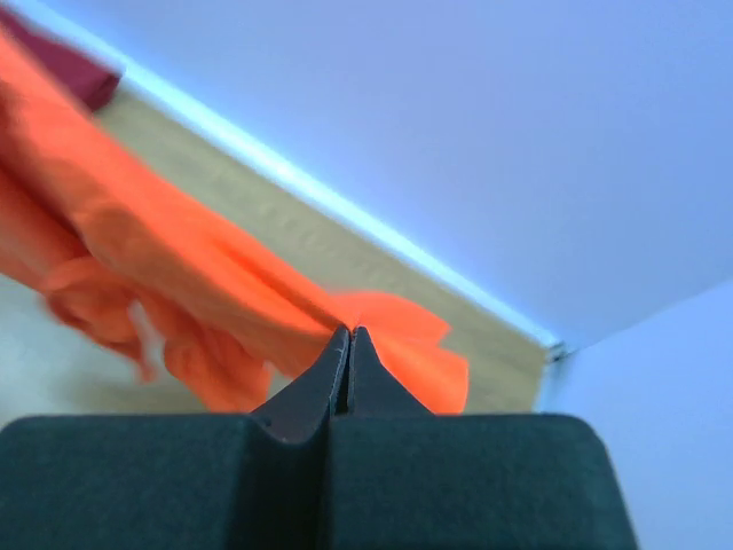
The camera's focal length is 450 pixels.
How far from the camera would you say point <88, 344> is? About 52.5 centimeters
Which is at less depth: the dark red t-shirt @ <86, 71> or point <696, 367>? Point <696, 367>
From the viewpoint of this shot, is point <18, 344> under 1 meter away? Yes
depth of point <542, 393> About 70.3 centimeters
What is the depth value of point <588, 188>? About 52.0 centimeters
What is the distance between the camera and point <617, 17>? About 38.9 centimeters
